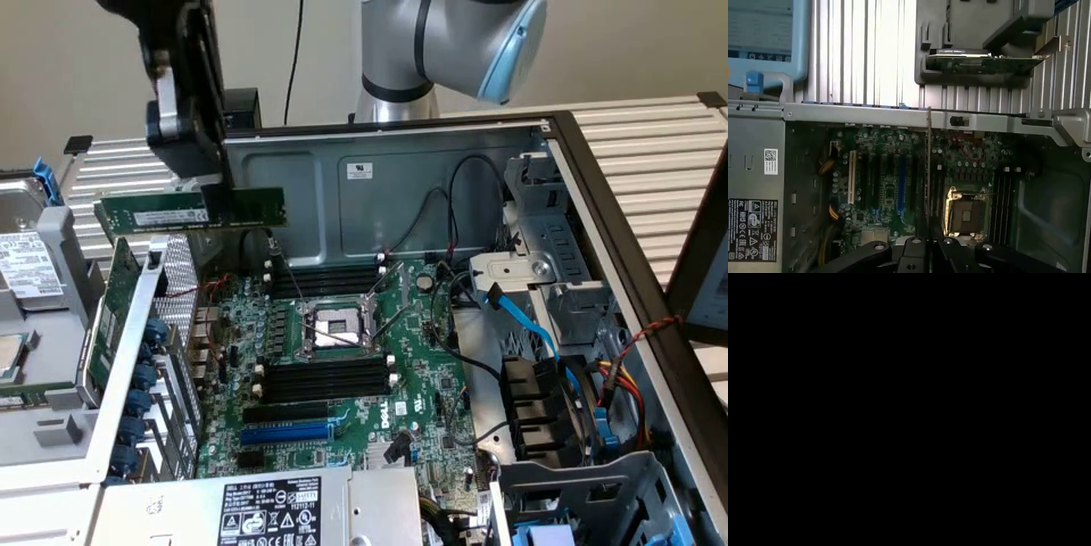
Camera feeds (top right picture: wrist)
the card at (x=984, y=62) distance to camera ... 32 centimeters.
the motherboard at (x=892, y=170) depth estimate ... 38 centimeters.
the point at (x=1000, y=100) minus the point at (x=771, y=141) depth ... 18 centimeters.
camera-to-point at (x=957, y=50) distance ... 31 centimeters.
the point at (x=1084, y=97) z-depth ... 41 centimeters.
